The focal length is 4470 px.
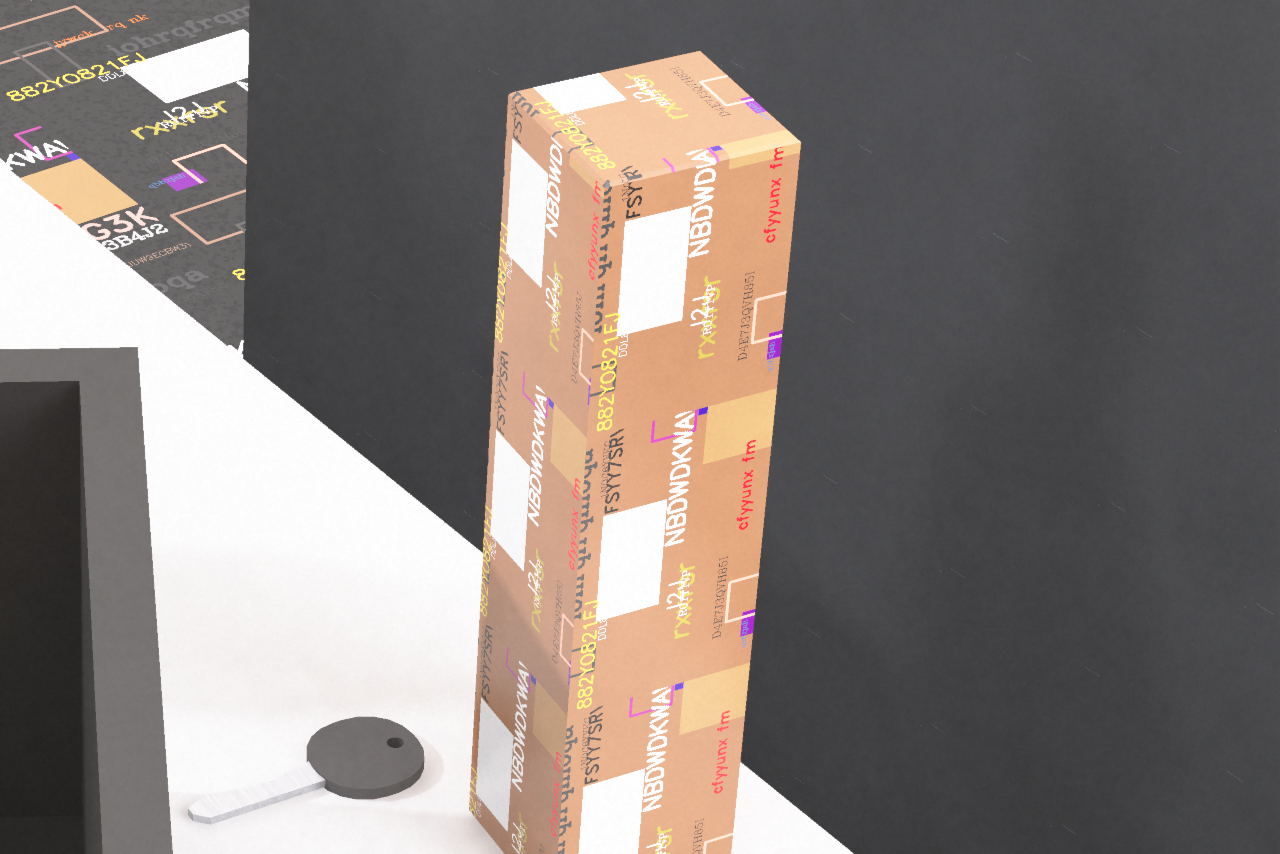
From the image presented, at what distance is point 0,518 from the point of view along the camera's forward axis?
95.5 centimetres

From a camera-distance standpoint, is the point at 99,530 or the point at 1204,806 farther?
the point at 1204,806

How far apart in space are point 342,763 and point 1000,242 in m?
0.44

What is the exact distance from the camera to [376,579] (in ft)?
3.58

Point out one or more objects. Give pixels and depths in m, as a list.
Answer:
- key (332, 766): 1.024 m

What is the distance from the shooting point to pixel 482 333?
5.448ft

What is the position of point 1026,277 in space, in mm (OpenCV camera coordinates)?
(121, -47, 1398)

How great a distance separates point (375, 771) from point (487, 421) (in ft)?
2.16

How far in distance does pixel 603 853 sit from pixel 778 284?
144 mm

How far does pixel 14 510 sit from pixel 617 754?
0.14 m

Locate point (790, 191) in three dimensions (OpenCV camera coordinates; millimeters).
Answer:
(31, -48, 910)

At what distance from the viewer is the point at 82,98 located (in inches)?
99.69

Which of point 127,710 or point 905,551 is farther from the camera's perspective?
point 905,551

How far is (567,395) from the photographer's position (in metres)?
0.92

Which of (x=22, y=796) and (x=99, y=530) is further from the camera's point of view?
(x=22, y=796)

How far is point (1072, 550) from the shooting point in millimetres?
1422

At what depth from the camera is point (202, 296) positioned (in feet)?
7.77

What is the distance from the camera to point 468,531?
5.620ft
